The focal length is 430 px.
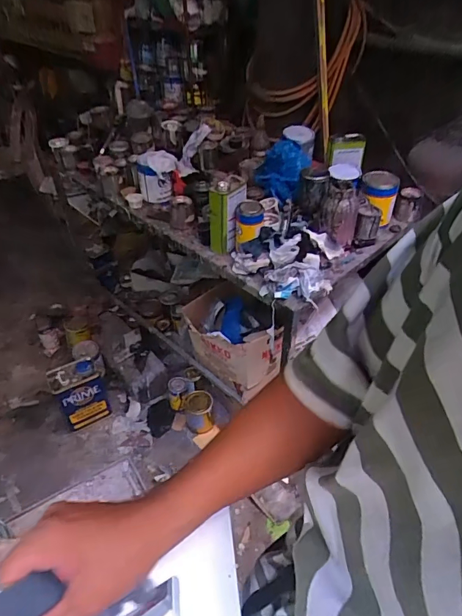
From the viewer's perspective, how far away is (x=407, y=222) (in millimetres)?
1302

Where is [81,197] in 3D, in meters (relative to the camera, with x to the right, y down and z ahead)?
(-0.723, -0.532, 2.129)

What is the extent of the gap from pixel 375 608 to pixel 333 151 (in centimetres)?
130.6

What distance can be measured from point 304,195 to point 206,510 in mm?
1010

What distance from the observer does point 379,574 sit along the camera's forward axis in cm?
26.0

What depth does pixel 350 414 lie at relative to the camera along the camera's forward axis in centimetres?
37.9

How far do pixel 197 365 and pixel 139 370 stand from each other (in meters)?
0.247

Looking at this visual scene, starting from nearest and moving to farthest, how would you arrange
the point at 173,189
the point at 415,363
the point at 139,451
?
the point at 415,363
the point at 173,189
the point at 139,451

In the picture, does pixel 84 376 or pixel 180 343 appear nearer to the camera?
pixel 84 376

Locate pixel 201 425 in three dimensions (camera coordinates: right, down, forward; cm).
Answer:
(-11.2, 44.3, 158.8)

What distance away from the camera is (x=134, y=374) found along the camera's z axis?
65.62 inches

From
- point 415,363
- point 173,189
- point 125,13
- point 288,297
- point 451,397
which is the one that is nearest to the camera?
point 451,397

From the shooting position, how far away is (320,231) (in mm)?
1178

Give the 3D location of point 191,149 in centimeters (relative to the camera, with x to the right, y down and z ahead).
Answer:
(-12.4, -49.8, 139.3)

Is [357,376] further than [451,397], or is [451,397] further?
[357,376]

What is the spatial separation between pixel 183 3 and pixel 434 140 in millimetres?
1332

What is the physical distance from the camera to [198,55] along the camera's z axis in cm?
206.3

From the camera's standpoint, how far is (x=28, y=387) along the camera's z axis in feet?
5.655

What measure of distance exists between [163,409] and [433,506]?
4.854ft

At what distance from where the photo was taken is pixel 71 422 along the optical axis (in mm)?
1510

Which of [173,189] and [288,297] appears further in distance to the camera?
[173,189]

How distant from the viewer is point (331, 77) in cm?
164.4

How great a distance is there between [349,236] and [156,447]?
981 millimetres
